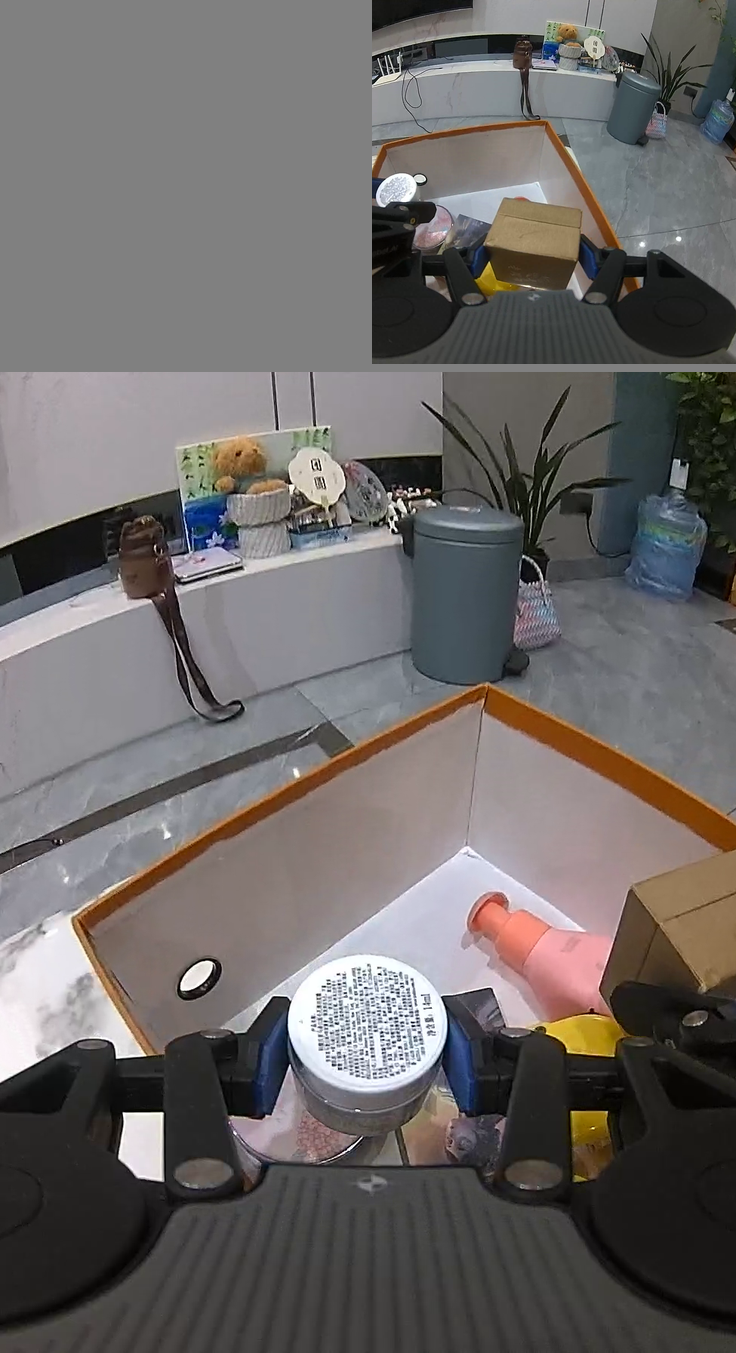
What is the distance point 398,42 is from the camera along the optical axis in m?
0.890

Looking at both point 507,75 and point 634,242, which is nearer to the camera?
point 634,242

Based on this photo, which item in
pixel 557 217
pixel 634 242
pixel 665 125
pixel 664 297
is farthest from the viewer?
pixel 665 125

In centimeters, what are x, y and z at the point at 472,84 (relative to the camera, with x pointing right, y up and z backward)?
(-46.3, 56.8, -105.6)

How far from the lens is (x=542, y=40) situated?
3.770 feet

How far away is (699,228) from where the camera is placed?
85.9 centimetres

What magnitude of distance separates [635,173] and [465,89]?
106.8cm

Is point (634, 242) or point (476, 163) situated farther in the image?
point (634, 242)

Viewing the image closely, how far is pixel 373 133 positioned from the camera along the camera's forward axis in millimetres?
1001

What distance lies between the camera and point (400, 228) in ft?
0.312

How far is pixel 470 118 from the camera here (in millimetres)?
1197

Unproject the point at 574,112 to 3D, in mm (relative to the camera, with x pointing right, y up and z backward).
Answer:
(133, 446, -1298)

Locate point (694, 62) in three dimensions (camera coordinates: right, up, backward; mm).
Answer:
(1196, 992, -1244)

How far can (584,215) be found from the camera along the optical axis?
0.674 feet

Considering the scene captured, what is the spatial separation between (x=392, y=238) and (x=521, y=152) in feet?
0.694

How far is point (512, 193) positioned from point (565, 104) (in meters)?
1.065

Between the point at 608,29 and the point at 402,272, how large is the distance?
156.0 centimetres

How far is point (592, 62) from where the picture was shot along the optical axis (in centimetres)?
117.6

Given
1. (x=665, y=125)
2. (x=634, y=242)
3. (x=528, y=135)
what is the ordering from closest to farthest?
(x=528, y=135), (x=634, y=242), (x=665, y=125)

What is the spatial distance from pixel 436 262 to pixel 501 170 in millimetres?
220

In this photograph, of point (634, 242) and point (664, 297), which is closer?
point (664, 297)

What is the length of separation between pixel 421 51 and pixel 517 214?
1515 mm

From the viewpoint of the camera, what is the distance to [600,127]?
51.61 inches
